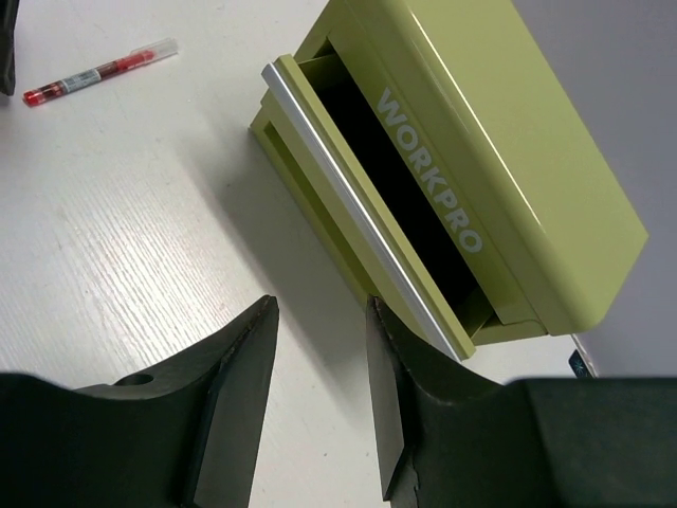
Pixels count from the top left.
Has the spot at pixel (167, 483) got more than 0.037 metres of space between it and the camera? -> yes
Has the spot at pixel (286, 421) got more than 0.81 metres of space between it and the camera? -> no
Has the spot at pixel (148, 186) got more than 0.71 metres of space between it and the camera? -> no
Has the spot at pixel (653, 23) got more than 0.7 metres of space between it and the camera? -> no
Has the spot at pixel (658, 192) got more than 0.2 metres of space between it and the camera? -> yes
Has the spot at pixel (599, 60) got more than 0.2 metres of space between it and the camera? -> yes
